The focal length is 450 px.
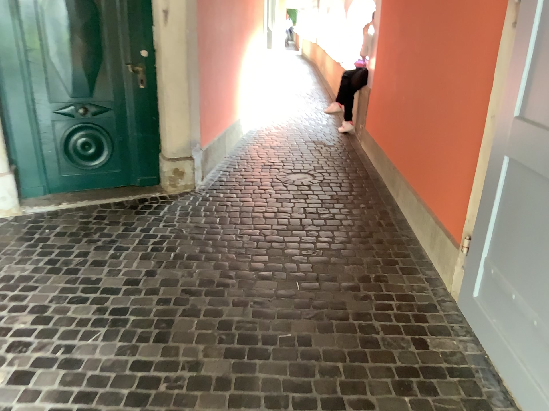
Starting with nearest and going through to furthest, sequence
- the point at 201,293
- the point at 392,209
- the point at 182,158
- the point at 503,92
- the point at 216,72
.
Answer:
the point at 503,92
the point at 201,293
the point at 392,209
the point at 182,158
the point at 216,72

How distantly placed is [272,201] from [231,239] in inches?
27.0

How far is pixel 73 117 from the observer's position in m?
3.44

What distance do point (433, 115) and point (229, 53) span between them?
263cm

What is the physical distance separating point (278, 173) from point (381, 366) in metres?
2.39

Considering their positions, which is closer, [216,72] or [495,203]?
[495,203]

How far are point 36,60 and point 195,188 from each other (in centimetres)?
146

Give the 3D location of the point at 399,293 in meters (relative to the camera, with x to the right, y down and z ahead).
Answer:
(0.69, 0.47, 2.44)

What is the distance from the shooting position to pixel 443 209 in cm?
262

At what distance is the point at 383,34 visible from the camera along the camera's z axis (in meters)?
4.21

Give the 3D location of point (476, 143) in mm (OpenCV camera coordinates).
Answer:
(1008, -305, 2225)

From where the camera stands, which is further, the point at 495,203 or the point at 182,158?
the point at 182,158

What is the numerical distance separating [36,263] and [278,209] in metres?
1.64

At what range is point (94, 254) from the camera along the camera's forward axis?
2783mm

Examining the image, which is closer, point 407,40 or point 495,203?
point 495,203

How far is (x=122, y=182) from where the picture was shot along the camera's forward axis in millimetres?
3756

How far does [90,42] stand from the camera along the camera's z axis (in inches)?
130

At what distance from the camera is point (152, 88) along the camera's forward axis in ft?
11.7

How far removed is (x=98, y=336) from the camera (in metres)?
2.10

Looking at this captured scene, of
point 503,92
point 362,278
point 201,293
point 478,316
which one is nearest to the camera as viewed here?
point 503,92

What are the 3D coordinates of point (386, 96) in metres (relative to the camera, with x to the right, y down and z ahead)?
(1.03, -0.98, 4.05)

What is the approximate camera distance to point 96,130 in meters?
3.55

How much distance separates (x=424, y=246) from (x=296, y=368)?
135cm
